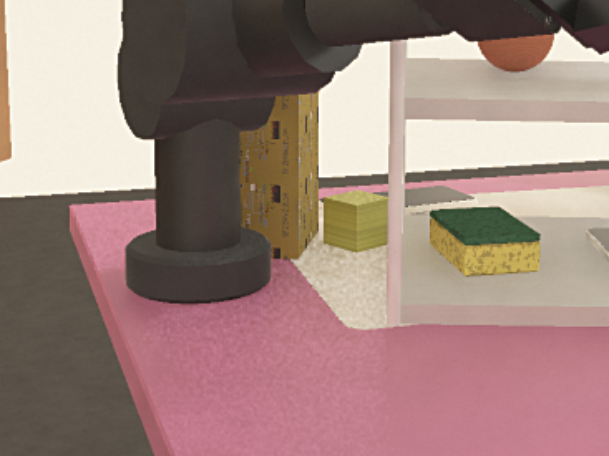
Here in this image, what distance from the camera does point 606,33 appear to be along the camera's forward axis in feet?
1.679

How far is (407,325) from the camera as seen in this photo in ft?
2.712

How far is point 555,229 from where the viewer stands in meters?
1.027

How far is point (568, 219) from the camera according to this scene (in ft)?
3.485

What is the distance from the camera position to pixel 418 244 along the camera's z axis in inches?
38.62

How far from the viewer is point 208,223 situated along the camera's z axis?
0.889 m

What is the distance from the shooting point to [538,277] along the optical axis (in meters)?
0.883

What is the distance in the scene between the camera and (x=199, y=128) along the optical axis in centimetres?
86.9

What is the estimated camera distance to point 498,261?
0.888m
